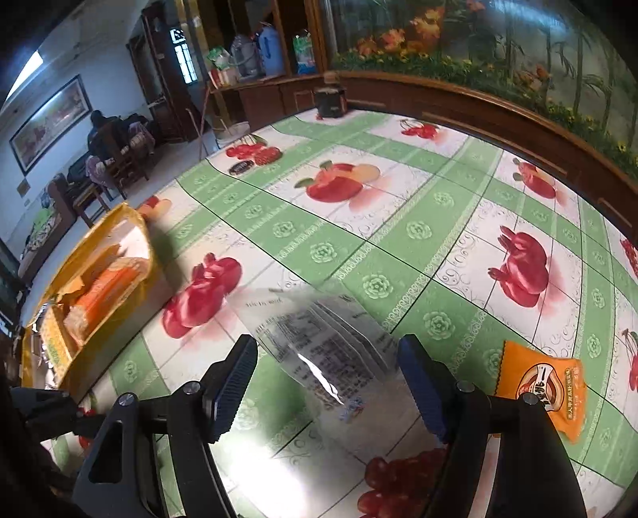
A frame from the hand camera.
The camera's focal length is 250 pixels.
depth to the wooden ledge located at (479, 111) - 655 millimeters
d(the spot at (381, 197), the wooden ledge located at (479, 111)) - 887 millimeters
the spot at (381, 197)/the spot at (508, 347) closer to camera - the spot at (508, 347)
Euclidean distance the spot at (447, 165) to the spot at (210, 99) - 2221 millimeters
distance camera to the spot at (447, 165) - 257 millimeters
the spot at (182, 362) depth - 153 millimeters
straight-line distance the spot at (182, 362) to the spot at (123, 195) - 3332 millimeters
